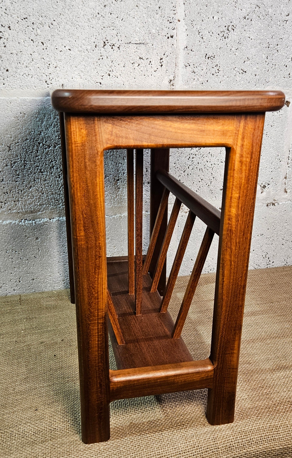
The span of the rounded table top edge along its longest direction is 0.293 meters.
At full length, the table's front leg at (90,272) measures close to 0.452 meters.
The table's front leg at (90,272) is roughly 0.041 meters across.
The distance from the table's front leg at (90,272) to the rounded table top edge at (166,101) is 0.255 meters.
